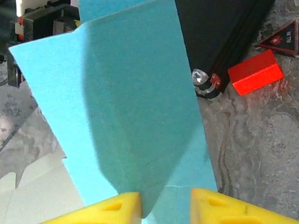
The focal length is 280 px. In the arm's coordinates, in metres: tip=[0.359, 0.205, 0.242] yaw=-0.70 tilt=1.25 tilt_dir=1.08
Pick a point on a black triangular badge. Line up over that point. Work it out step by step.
Black triangular badge: at (284, 37)
Going straight down, the gripper lands at: (165, 203)
Error right in the picture ≈ 0.067 m
Error up in the picture ≈ 0.281 m
Picture right, in the arm's axes = (cos(yaw), sin(yaw)) = (cos(-0.70), sin(-0.70)) = (0.765, -0.644)
Picture up, in the arm's axes = (-sin(yaw), cos(yaw)) = (0.644, 0.765)
Move = error right × picture right + error up × picture up = 0.067 × (0.765, -0.644) + 0.281 × (0.644, 0.765) = (0.232, 0.172) m
Target = tip + move = (0.359, 0.205) + (0.232, 0.172) = (0.591, 0.377) m
Length of the move = √(0.232² + 0.172²) = 0.289 m
Lined up to begin with (within 0.02 m)? 0.289 ≥ 0.02, so no
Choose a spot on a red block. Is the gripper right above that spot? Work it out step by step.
Red block: at (256, 73)
Going straight down, the gripper lands at: (165, 203)
Error right in the picture ≈ 0.019 m
Error up in the picture ≈ 0.221 m
Picture right, in the arm's axes = (cos(yaw), sin(yaw)) = (cos(-0.70), sin(-0.70)) = (0.765, -0.644)
Picture up, in the arm's axes = (-sin(yaw), cos(yaw)) = (0.644, 0.765)
Move = error right × picture right + error up × picture up = 0.019 × (0.765, -0.644) + 0.221 × (0.644, 0.765) = (0.157, 0.157) m
Target = tip + move = (0.359, 0.205) + (0.157, 0.157) = (0.516, 0.362) m
Length of the move = √(0.157² + 0.157²) = 0.222 m
Lined up (within 0.02 m)? 0.222 ≥ 0.02, so no
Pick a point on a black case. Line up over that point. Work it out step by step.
Black case: at (226, 9)
Going straight down, the gripper lands at: (165, 203)
Error right in the picture ≈ 0.014 m
Error up in the picture ≈ 0.317 m
Picture right, in the arm's axes = (cos(yaw), sin(yaw)) = (cos(-0.70), sin(-0.70)) = (0.765, -0.644)
Picture up, in the arm's axes = (-sin(yaw), cos(yaw)) = (0.644, 0.765)
Move = error right × picture right + error up × picture up = 0.014 × (0.765, -0.644) + 0.317 × (0.644, 0.765) = (0.215, 0.233) m
Target = tip + move = (0.359, 0.205) + (0.215, 0.233) = (0.574, 0.438) m
Length of the move = √(0.215² + 0.233²) = 0.317 m
Lined up to begin with (within 0.02 m)? 0.317 ≥ 0.02, so no
